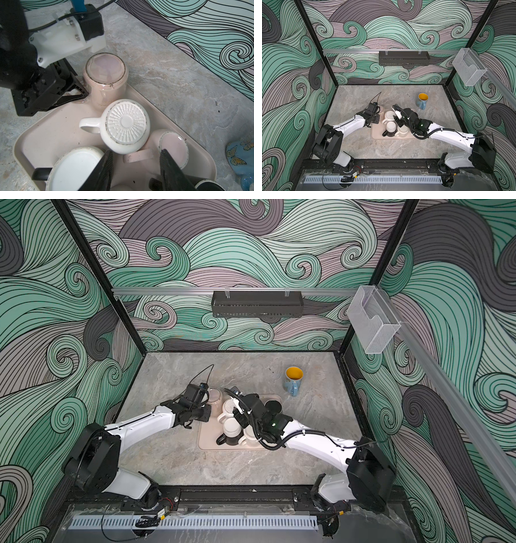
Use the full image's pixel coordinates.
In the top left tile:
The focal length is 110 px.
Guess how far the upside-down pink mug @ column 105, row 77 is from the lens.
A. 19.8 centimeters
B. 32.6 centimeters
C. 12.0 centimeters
A
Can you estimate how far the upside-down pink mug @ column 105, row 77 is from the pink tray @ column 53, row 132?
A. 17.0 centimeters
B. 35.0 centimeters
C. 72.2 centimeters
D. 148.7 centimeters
A
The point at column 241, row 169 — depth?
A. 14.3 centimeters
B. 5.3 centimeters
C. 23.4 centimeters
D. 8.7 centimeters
C
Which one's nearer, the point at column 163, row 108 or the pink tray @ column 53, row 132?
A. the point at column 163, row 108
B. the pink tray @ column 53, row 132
B
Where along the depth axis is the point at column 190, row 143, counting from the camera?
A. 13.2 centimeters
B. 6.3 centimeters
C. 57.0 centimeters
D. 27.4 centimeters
D
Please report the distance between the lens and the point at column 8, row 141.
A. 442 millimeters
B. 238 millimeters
B
